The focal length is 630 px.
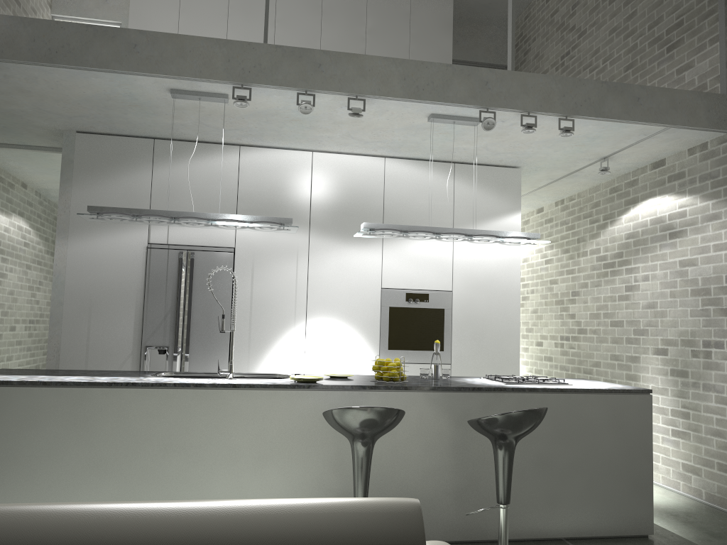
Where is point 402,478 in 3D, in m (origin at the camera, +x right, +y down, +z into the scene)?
(0.25, 1.29, 3.93)

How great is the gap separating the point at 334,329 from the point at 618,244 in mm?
3088

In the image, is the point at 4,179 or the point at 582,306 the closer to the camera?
the point at 4,179

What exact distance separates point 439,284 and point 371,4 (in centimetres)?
444

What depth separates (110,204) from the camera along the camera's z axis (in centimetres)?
556

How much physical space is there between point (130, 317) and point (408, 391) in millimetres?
2809

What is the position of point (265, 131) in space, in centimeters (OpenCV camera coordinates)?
(-85, -122, 543)

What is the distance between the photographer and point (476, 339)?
608cm

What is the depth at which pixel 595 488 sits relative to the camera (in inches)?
164

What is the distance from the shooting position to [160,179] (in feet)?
18.6

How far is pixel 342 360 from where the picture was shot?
583 centimetres

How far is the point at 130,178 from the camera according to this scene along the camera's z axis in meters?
5.61

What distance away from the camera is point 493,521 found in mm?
4012

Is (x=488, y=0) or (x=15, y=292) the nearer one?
(x=15, y=292)

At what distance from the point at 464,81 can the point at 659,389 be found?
132 inches

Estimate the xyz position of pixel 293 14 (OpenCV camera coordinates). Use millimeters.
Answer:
(-912, -3366, 8212)

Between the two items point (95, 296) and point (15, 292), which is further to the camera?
point (15, 292)

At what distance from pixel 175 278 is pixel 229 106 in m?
1.65

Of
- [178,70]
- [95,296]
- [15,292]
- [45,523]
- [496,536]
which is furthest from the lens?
[15,292]

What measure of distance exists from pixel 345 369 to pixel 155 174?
2470 millimetres

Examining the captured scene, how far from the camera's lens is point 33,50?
412 cm

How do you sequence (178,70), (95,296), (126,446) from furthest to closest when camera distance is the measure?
(95,296) → (178,70) → (126,446)

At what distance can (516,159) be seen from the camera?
6.05 meters
